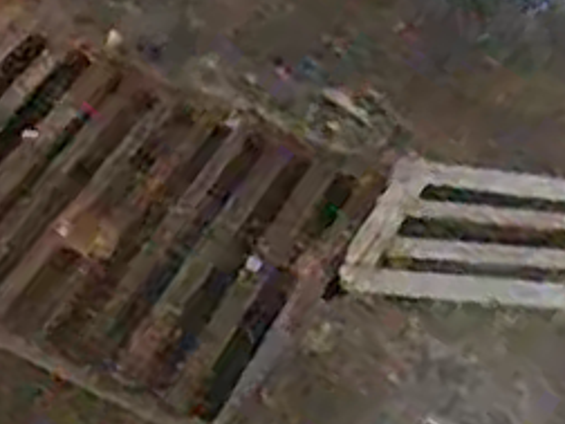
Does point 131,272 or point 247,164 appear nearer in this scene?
point 131,272

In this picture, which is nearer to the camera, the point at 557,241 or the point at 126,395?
the point at 126,395

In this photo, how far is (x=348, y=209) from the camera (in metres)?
2.022

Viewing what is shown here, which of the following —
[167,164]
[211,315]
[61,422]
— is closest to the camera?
[61,422]

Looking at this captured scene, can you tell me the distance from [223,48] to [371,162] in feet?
1.174

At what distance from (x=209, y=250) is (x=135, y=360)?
235 millimetres

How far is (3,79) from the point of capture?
2.114 m

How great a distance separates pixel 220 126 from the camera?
2120mm

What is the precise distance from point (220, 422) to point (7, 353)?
11.98 inches

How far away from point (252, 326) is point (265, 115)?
0.428 meters

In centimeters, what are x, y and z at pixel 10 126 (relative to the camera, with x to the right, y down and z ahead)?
(-42.6, -13.3, 203.8)

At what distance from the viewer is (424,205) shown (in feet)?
6.594

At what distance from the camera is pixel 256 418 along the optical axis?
1732 mm

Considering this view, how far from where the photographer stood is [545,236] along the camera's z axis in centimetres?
199.6

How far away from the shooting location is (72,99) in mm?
2101

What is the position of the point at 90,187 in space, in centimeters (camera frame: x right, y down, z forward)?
(-29.1, -3.7, 198.2)

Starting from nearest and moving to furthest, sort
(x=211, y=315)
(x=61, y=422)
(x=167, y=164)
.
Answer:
(x=61, y=422)
(x=211, y=315)
(x=167, y=164)

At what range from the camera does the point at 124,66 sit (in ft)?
7.148

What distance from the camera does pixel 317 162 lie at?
6.826ft

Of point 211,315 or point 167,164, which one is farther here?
point 167,164

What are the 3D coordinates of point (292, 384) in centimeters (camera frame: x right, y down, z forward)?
(1.4, 23.5, 178.4)

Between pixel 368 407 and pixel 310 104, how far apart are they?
596 millimetres

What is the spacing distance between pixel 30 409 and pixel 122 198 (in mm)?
405
